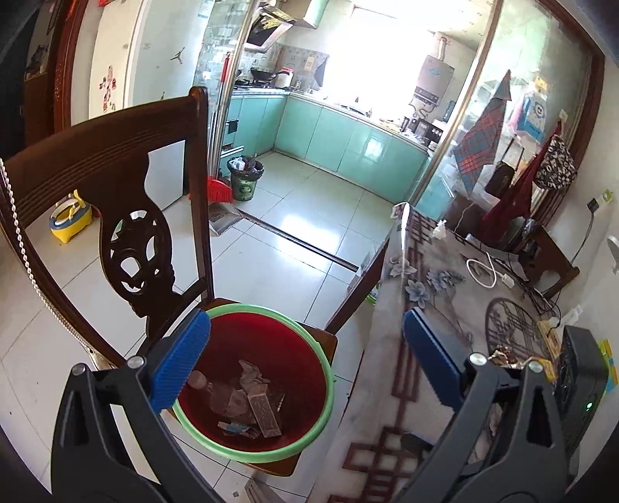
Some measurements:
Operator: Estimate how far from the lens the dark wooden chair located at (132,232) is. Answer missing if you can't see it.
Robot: 31.7 cm
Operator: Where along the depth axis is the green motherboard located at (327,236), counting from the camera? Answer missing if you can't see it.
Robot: missing
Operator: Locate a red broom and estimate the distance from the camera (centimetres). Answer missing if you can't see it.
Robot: (219,190), 145.9 cm
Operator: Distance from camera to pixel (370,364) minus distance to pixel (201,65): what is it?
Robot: -81.6 cm
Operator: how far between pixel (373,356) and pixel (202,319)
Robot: 27.4 cm
